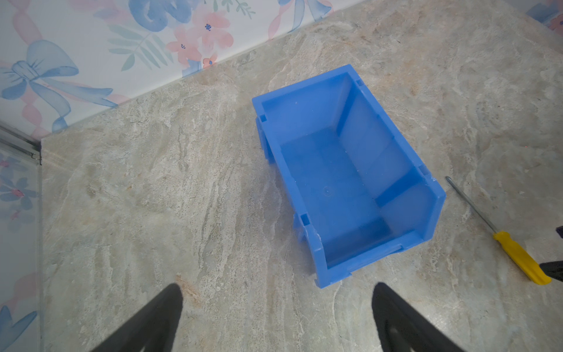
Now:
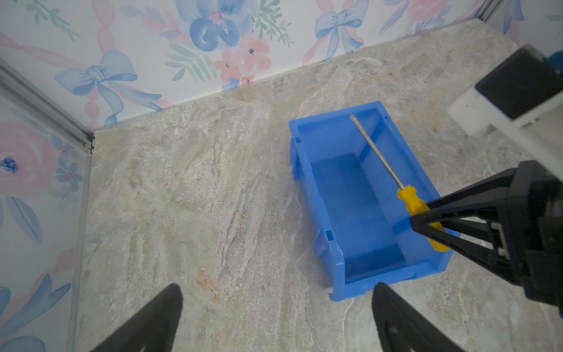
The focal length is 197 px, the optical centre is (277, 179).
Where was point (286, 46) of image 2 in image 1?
[247, 17]
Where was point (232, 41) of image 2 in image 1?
[183, 16]
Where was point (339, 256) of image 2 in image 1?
[317, 241]
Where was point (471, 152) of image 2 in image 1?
[451, 111]
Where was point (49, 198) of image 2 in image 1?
out of view
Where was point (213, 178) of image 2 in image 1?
[181, 174]
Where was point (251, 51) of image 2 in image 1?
[207, 27]
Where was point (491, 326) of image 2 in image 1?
[480, 286]
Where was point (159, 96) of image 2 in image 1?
[110, 90]
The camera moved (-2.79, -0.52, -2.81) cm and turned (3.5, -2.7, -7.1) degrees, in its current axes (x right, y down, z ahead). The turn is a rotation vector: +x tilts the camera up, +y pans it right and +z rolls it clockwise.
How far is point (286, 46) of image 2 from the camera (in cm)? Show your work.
Match in image 1: (247, 17)
Lens distortion: small, but non-square pixels can throw off triangulation
Estimated depth ≈ 49.2 cm
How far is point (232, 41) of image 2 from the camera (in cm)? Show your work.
Match in image 1: (183, 16)
Lens distortion: small, but non-square pixels can throw off triangulation
Estimated depth ≈ 44.4 cm
